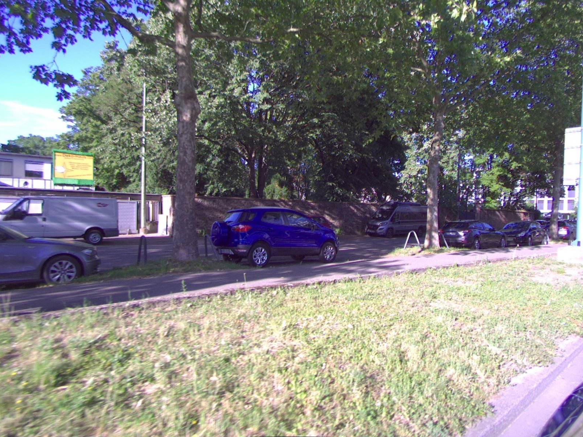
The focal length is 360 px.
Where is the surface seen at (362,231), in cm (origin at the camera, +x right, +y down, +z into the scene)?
(558, 94, 2851)

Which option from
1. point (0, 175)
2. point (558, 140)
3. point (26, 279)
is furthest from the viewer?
point (0, 175)

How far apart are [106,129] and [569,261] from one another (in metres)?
30.7

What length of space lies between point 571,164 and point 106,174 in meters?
36.0

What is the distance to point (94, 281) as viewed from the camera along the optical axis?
672 centimetres

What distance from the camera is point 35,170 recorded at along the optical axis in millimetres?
45212

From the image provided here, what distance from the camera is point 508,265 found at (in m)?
9.29

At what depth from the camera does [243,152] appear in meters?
22.5

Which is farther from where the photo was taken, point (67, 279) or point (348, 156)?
point (348, 156)

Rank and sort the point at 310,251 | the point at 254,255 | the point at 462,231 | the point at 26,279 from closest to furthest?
the point at 26,279, the point at 254,255, the point at 310,251, the point at 462,231

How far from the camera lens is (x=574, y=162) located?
1236cm

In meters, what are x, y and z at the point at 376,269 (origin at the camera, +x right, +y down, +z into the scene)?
(2.03, 1.17, 8.67)

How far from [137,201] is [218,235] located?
12.8 meters

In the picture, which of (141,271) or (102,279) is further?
(141,271)

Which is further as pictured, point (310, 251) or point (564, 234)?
point (564, 234)

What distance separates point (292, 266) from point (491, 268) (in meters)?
4.76

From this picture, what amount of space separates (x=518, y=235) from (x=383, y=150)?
18.5 metres

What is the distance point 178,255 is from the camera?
28.7 ft

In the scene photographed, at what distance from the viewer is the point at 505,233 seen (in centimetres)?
1808

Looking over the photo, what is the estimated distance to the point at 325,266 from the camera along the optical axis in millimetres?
8955

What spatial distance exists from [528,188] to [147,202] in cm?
4935

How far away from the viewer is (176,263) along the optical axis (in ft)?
27.4

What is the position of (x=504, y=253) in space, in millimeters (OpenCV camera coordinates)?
(7421, 1179, 12633)
